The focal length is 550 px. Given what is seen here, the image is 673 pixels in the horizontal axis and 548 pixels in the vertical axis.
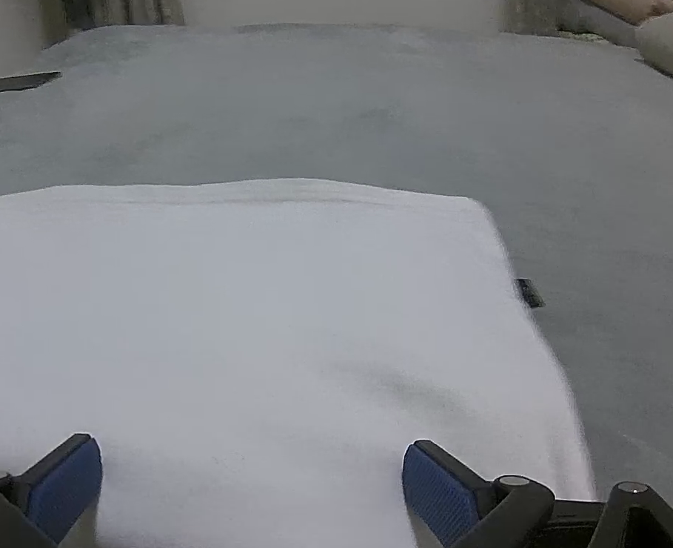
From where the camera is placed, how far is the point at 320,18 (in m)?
2.215

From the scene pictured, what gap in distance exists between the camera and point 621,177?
1.370 ft

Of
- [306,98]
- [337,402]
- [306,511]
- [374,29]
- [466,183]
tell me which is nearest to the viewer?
[306,511]

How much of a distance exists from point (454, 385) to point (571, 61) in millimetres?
967

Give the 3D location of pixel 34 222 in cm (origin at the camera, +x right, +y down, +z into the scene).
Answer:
(-17.8, -3.4, 29.5)

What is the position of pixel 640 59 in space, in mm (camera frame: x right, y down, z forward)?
(727, -507, 1092)

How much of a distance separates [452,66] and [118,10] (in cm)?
182.8

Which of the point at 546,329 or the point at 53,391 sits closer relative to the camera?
the point at 53,391

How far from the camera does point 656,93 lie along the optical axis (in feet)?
2.514

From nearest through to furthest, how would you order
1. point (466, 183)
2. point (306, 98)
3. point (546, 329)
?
point (546, 329), point (466, 183), point (306, 98)

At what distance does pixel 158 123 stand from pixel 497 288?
43.2 cm

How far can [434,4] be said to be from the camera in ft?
7.123

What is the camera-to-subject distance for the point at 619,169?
433 millimetres

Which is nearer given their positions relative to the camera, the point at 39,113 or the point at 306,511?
the point at 306,511

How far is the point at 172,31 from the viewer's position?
1.261 metres

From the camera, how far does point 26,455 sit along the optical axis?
0.136 meters

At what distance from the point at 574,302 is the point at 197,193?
22.1 centimetres

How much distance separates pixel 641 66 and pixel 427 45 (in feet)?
1.640

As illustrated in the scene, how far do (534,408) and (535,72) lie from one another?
77.1 centimetres

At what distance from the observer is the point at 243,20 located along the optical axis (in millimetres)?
2224

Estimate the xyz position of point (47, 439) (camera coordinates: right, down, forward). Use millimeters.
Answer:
(-84, 48, 142)

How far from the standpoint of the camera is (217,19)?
2217mm

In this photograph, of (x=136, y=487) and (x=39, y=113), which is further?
(x=39, y=113)
